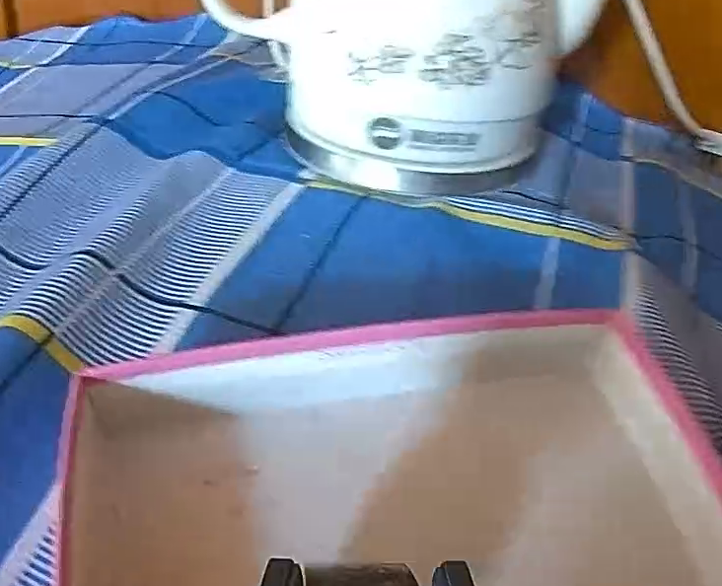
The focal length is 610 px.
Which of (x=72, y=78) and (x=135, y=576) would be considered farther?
(x=72, y=78)

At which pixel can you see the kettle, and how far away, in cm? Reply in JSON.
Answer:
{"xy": [429, 26], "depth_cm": 26.6}

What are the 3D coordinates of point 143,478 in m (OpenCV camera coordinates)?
(-0.067, 0.055, 0.172)

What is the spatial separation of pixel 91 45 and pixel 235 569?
1.772 feet

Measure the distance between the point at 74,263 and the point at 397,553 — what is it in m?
0.176

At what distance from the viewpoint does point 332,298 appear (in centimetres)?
24.7

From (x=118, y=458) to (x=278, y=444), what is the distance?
52 mm

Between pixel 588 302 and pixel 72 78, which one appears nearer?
pixel 588 302

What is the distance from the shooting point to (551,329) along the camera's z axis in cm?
20.2

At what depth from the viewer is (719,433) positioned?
18.4 centimetres

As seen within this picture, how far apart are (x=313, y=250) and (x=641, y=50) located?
330 mm

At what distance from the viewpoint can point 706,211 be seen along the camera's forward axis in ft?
1.135

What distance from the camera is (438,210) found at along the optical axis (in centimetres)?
29.8

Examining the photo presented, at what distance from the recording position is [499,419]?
20.0 cm

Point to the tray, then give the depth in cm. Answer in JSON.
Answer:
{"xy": [566, 471], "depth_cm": 18.6}

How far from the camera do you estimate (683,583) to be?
0.154 m

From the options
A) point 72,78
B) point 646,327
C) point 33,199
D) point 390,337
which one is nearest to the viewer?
point 390,337

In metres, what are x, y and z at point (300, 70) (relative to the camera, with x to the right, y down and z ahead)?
(-0.032, -0.122, 0.313)

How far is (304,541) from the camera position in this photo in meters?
0.162
